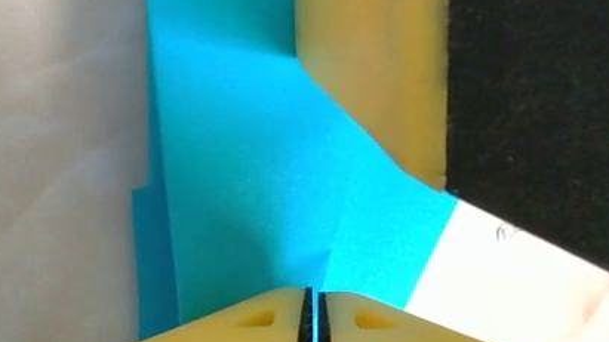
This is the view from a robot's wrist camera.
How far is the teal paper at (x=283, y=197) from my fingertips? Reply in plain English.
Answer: Straight-line range from the fingertips to the teal paper at (x=283, y=197): 2.2 cm.
